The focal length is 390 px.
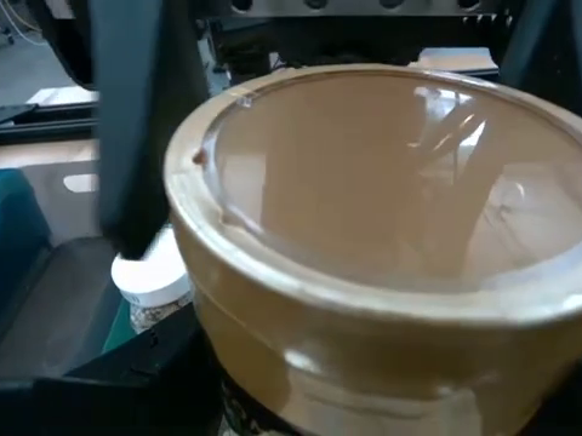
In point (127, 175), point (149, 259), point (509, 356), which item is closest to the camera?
point (509, 356)

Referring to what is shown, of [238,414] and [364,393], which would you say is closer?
[364,393]

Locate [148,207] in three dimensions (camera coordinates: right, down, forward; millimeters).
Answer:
(-25, -2, 70)

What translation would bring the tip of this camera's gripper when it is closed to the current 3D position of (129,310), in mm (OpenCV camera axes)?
(-110, 34, 124)

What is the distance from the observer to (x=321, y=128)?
0.251 ft

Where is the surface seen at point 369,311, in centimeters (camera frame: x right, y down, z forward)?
(0.8, 1.0, 4.2)

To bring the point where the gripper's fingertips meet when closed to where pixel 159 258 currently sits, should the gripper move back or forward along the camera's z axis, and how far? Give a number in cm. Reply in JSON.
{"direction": "forward", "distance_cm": 9.5}

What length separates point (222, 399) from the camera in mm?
84

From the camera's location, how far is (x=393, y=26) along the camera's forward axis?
0.114 meters

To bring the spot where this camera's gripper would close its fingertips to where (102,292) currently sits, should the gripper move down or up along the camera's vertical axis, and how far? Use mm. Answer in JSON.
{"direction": "down", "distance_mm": 42}

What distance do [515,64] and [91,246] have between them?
1.245 ft

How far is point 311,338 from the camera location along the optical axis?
0.047 m

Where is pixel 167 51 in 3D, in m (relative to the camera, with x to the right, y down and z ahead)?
(-0.025, -0.033, 0.080)

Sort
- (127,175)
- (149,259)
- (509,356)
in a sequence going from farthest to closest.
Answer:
1. (149,259)
2. (127,175)
3. (509,356)

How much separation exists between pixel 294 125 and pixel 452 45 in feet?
0.244

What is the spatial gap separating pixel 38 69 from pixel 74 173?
11.657 feet

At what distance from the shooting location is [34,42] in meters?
3.685

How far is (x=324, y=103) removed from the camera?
3.01 inches

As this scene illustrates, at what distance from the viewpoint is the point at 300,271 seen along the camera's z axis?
45mm

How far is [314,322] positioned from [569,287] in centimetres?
3.0

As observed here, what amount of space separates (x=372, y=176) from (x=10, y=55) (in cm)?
446.9

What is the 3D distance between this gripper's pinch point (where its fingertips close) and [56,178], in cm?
33.2

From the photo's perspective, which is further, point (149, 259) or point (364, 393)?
point (149, 259)

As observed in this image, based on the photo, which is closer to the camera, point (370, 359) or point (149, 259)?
point (370, 359)

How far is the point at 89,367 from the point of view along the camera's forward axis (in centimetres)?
6.2

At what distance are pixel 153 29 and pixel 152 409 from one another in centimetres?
6.6

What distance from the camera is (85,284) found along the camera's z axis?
343 mm
